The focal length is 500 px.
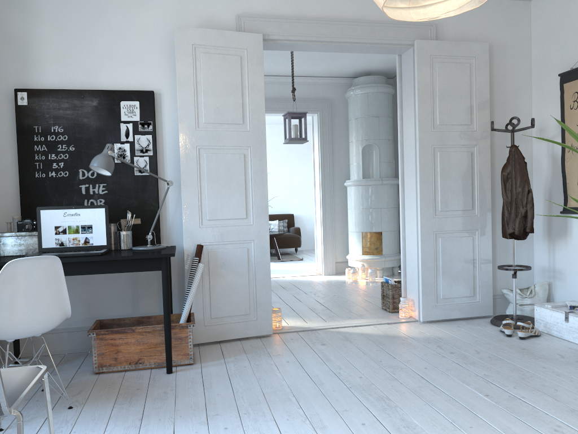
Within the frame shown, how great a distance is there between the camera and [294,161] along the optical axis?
36.6 feet

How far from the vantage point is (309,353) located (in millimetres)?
3469

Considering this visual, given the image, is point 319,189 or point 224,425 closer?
point 224,425

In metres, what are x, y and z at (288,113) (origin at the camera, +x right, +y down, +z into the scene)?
(0.00, -1.21, 5.35)

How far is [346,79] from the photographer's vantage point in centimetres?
713

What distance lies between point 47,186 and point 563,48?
4.14 m

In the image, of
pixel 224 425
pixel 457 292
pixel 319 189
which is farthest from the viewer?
pixel 319 189

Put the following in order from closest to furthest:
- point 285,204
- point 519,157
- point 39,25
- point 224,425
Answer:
1. point 224,425
2. point 39,25
3. point 519,157
4. point 285,204

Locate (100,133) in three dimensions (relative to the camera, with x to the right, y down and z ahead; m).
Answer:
(-1.37, -0.68, 3.64)

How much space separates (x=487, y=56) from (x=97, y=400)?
3921mm

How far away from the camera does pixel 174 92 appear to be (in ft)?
12.4

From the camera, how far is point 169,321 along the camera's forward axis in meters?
3.12

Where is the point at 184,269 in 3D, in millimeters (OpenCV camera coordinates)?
(-774, 318, 3700)

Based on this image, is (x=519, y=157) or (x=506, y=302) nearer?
(x=519, y=157)

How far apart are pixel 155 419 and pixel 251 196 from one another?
6.08 feet

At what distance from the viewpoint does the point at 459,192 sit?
13.9 ft

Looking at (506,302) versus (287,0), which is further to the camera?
(506,302)

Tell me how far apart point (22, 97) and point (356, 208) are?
173 inches

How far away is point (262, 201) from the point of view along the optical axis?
3.88 metres

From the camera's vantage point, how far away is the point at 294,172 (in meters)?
11.2

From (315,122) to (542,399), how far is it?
5.34 meters

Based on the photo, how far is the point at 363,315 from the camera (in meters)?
4.58

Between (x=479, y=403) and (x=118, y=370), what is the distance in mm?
2159
